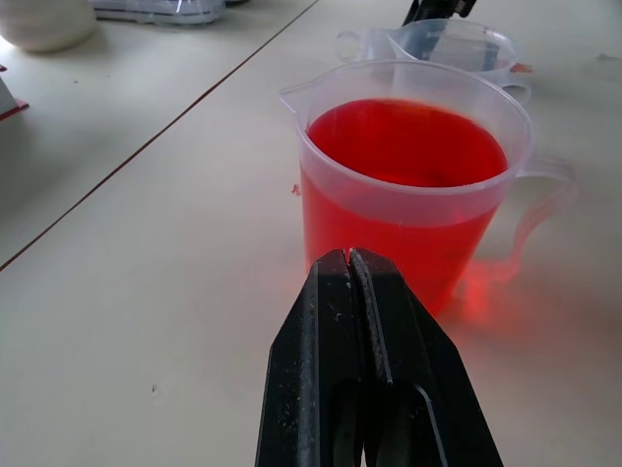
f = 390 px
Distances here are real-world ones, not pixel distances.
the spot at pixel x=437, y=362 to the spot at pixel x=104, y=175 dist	278 millimetres.
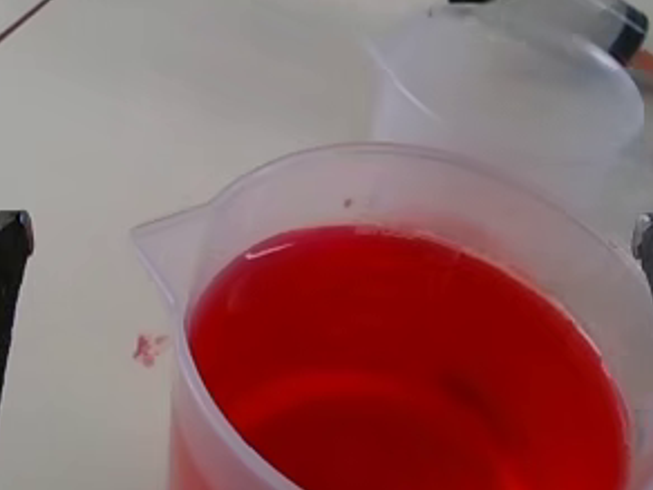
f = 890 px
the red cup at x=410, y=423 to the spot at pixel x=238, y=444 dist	83 millimetres.
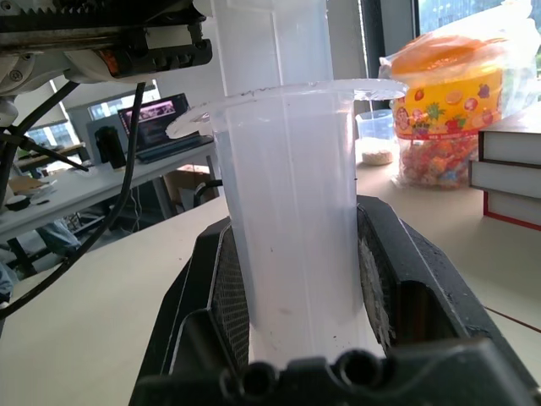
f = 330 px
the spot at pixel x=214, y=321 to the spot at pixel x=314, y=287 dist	29 millimetres.
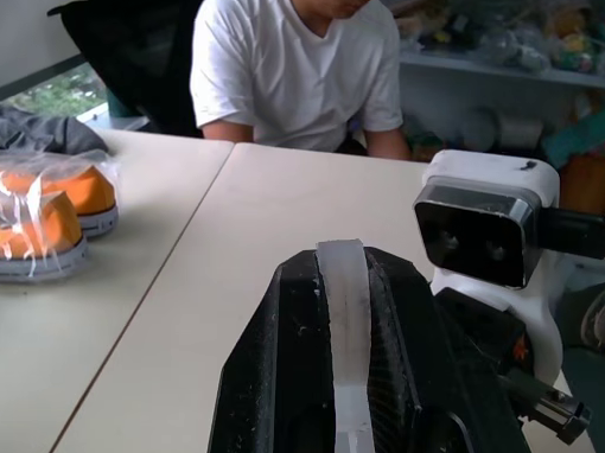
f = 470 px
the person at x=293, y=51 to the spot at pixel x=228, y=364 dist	908 millimetres.
